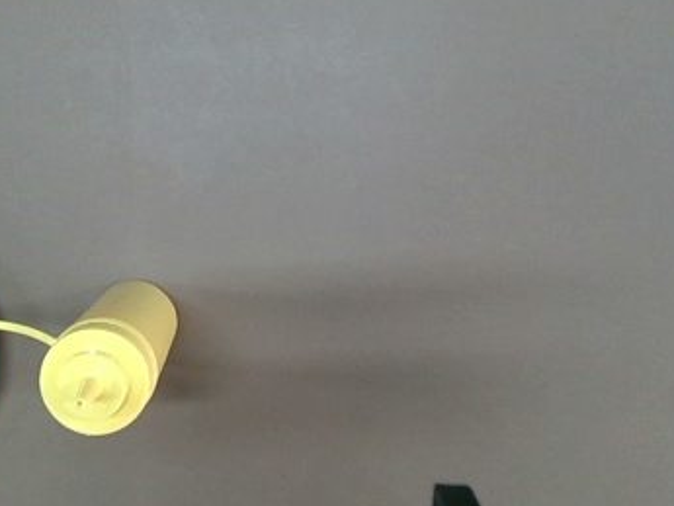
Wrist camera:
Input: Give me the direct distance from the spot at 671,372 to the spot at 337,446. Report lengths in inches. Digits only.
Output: 10.4
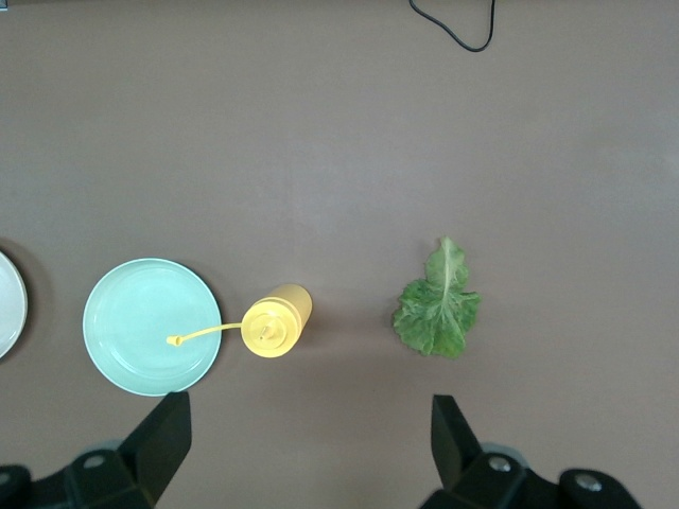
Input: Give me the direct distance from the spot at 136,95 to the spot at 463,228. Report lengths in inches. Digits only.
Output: 20.1
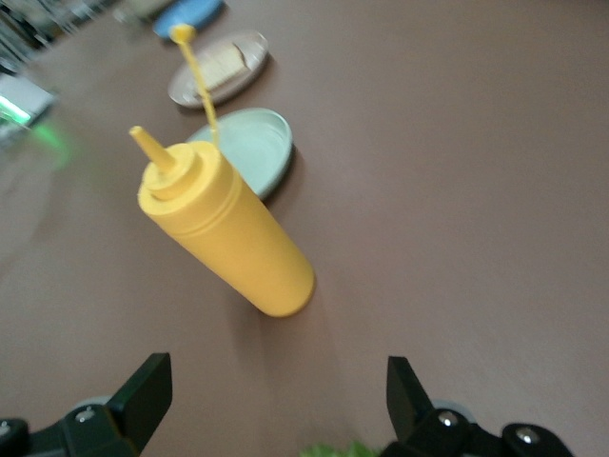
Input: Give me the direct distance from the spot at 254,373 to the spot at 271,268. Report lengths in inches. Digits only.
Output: 3.9
